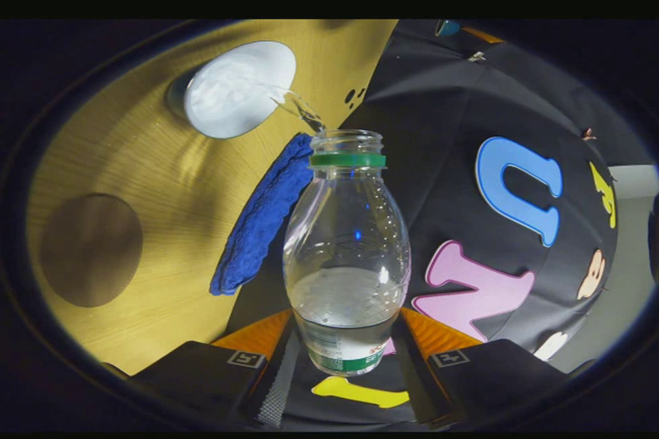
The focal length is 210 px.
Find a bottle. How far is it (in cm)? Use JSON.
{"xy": [346, 258], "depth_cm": 8.6}
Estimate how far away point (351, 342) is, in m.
0.100
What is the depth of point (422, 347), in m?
0.083
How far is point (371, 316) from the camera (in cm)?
9.4
